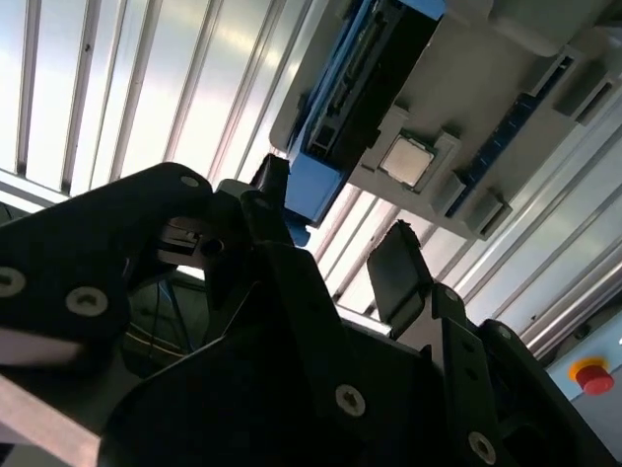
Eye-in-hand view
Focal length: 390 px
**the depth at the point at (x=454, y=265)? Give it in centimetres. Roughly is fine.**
Its depth is about 38 cm.

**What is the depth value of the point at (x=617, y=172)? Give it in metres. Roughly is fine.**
About 0.32 m.

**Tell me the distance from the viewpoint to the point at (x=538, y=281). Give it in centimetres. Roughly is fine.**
39 cm, roughly.

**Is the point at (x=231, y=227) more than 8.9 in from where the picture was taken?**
no

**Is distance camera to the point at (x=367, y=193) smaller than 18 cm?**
no

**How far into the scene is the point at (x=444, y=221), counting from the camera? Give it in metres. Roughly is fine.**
I'd estimate 0.35 m.

